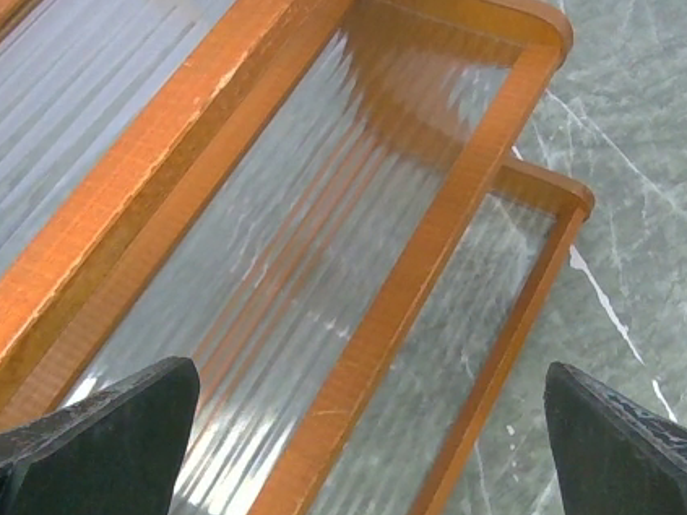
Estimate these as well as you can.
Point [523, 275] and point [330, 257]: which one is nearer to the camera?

point [330, 257]

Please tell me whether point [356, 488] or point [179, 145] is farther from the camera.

point [356, 488]

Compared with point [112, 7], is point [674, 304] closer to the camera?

nope

